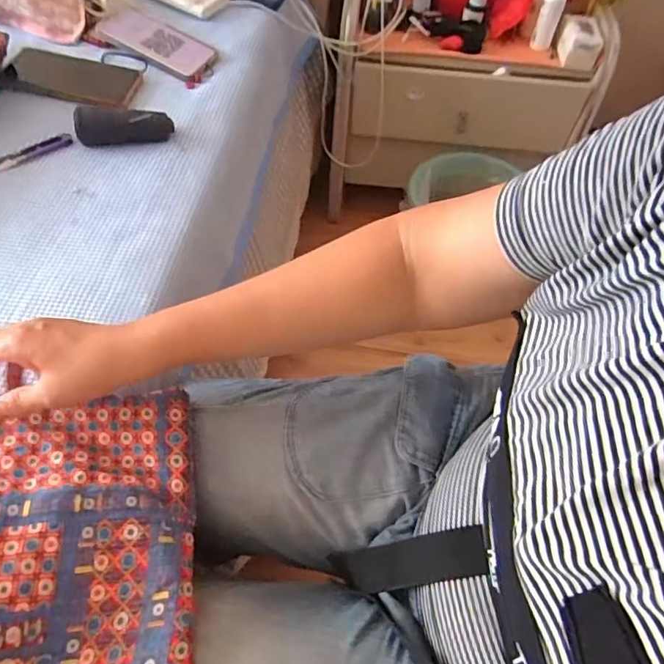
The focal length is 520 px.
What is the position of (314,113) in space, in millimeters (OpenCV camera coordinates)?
(-35, -440, 1050)

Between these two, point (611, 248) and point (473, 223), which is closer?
point (611, 248)

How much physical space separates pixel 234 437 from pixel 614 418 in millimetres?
291

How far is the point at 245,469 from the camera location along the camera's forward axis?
1.435ft

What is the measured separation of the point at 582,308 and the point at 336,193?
1.003m

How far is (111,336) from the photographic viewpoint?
380 mm

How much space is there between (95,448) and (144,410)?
4.7cm

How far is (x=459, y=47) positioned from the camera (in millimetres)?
963

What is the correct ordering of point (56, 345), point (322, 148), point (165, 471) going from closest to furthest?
point (56, 345)
point (165, 471)
point (322, 148)

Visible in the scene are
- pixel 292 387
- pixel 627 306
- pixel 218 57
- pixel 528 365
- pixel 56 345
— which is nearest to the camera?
pixel 627 306

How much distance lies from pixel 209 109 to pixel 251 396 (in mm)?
447

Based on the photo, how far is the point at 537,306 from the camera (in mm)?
329

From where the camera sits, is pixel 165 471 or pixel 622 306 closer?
pixel 622 306

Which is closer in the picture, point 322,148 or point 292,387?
point 292,387

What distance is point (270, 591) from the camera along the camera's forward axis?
41.8 cm

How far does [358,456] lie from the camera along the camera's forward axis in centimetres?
43.6

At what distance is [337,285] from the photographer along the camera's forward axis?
40.0cm

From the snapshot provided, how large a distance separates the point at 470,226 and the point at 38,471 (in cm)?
36.3

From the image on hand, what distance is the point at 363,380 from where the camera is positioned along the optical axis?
19.36 inches

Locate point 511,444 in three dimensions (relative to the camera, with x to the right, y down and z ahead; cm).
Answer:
(10.1, 6.3, 29.5)

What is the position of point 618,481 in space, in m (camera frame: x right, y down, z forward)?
(0.130, 0.068, 0.240)

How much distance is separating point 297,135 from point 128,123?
469 mm

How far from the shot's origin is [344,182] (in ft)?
4.003
